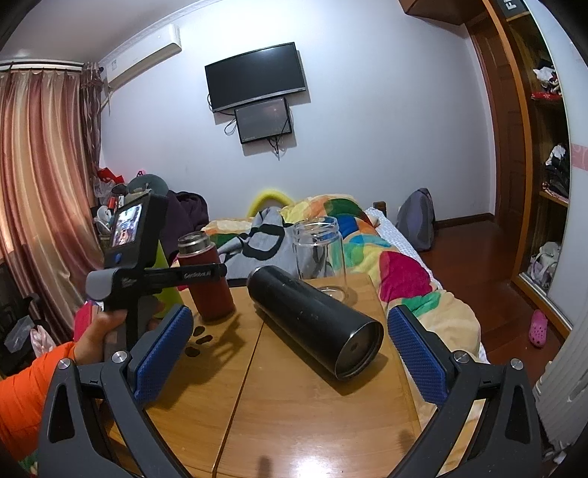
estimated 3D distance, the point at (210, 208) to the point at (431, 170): 1.948 meters.
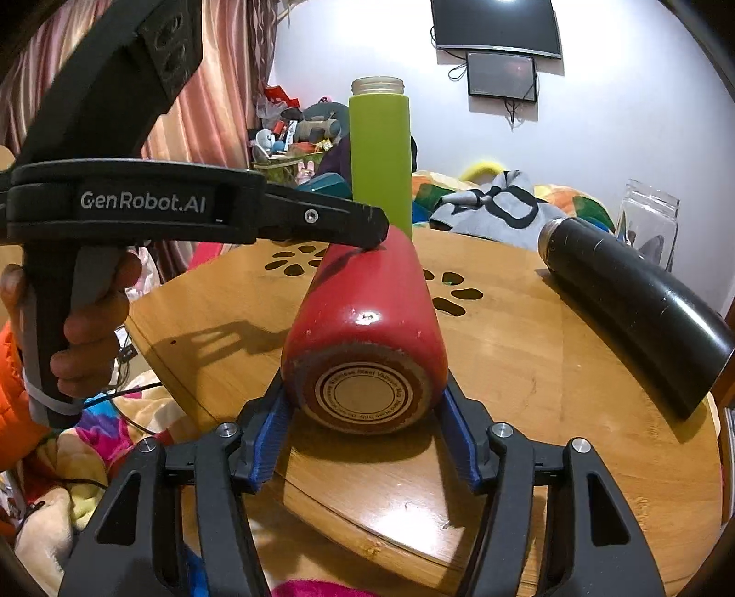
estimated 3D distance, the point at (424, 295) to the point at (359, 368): 0.041 meters.
